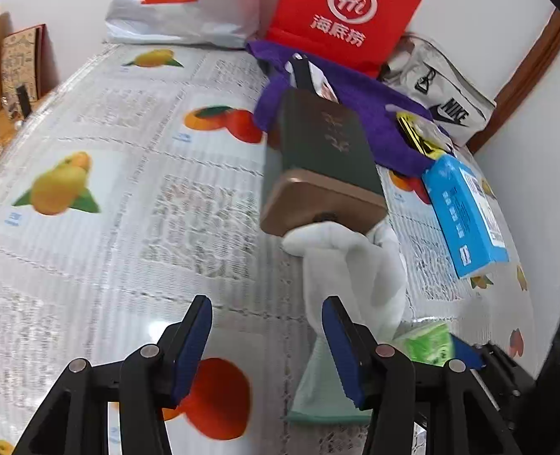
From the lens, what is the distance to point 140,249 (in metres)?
0.150

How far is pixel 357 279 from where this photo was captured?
16.4 centimetres

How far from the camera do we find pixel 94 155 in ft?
0.555

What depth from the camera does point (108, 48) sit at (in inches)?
10.38

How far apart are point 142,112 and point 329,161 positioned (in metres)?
0.190

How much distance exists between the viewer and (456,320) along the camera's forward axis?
222mm

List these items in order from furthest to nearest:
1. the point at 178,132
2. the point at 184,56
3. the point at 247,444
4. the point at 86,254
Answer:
1. the point at 184,56
2. the point at 178,132
3. the point at 86,254
4. the point at 247,444

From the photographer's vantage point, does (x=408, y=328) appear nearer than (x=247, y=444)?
No

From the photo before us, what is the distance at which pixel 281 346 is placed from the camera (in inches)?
5.95

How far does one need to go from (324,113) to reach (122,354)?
0.226m

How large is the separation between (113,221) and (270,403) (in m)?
0.158

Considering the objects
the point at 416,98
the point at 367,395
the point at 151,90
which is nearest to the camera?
the point at 367,395

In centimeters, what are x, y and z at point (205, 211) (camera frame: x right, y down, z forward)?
(-5.5, -1.2, 18.2)

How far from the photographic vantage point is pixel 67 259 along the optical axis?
12.6 cm

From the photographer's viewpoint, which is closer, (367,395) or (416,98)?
(367,395)

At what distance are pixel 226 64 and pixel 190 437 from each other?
16.23 inches

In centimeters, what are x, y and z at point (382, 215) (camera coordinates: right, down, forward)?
(7.3, -0.9, 17.1)

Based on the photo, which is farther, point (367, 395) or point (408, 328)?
point (408, 328)

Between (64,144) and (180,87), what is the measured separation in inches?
5.82

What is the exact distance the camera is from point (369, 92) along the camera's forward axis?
0.409 m

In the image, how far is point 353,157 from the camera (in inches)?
6.95

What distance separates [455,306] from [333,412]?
0.195 meters

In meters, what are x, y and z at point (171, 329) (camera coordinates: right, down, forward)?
(-0.040, 0.038, 0.084)
